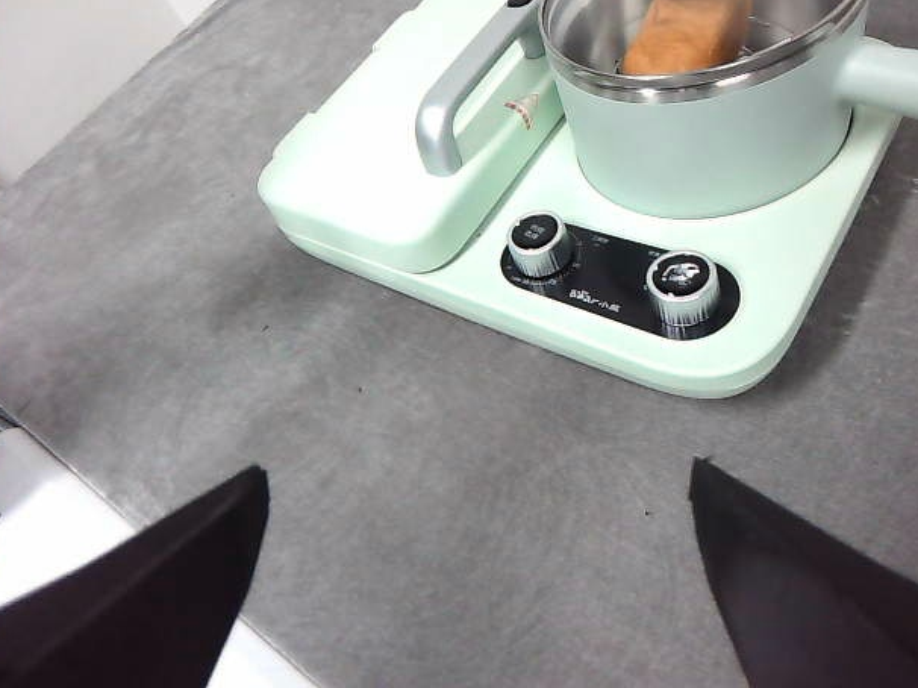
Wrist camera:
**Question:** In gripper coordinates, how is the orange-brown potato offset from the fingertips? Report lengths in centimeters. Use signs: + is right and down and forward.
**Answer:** [10.8, -8.8, 26.8]

